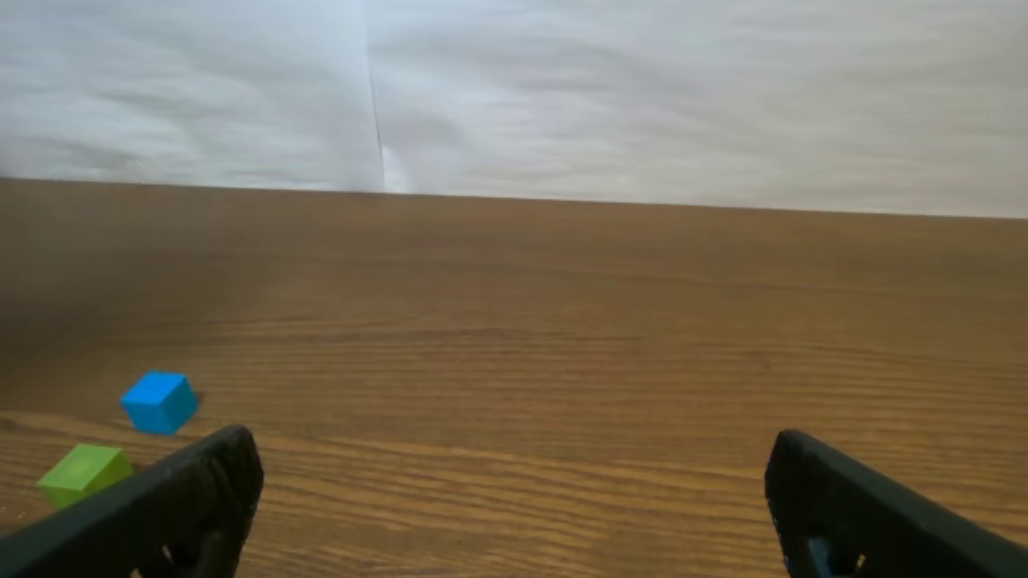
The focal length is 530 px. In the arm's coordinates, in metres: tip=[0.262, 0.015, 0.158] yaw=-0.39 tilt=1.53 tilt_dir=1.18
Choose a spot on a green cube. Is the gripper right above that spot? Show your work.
Green cube: pixel (93, 466)
Going straight down, the gripper lands: below the image
Offset right in the image ≈ -0.221 m
Offset up in the image ≈ 0.114 m
Image right, in the arm's axes = (cos(yaw), sin(yaw)) = (cos(-0.39), sin(-0.39)) = (0.925, -0.380)
Image up, in the arm's axes = (-sin(yaw), cos(yaw)) = (0.380, 0.925)
Move = offset right * image right + offset up * image up = -0.221 * (0.925, -0.380) + 0.114 * (0.380, 0.925) = (-0.161, 0.189) m
Goal = tip + move = (0.262, 0.015) + (-0.161, 0.189) = (0.101, 0.204) m
Distance to move = sqrt((-0.161)^2 + 0.189^2) = 0.248 m
Lined up (within 0.02 m)? 0.248 >= 0.02, so no
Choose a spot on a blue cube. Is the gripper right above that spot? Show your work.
Blue cube: pixel (158, 402)
Going straight down, the gripper lands: below the image
Offset right in the image ≈ -0.218 m
Offset up in the image ≈ 0.165 m
Image right, in the arm's axes = (cos(yaw), sin(yaw)) = (cos(-0.39), sin(-0.39)) = (0.925, -0.380)
Image up, in the arm's axes = (-sin(yaw), cos(yaw)) = (0.380, 0.925)
Move = offset right * image right + offset up * image up = -0.218 * (0.925, -0.380) + 0.165 * (0.380, 0.925) = (-0.139, 0.235) m
Goal = tip + move = (0.262, 0.015) + (-0.139, 0.235) = (0.123, 0.250) m
Distance to move = sqrt((-0.139)^2 + 0.235^2) = 0.273 m
Lined up (within 0.02 m)? 0.273 >= 0.02, so no
